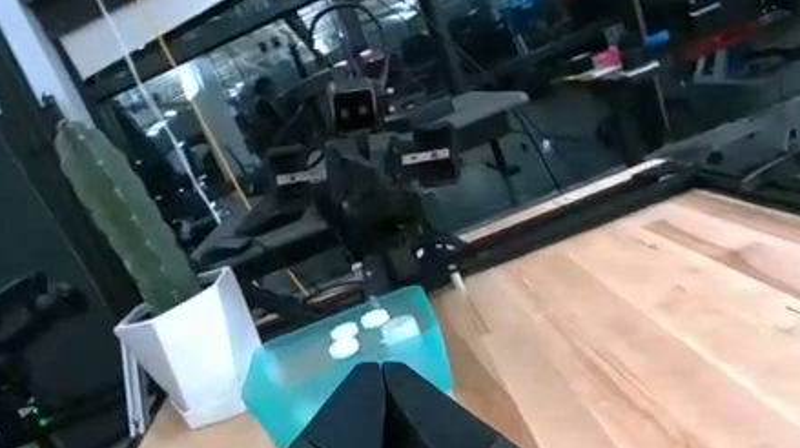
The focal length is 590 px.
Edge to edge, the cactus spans 0.061 metres.
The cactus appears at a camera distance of 0.614 metres.
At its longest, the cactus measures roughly 0.221 metres.
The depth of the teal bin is 0.603 metres.
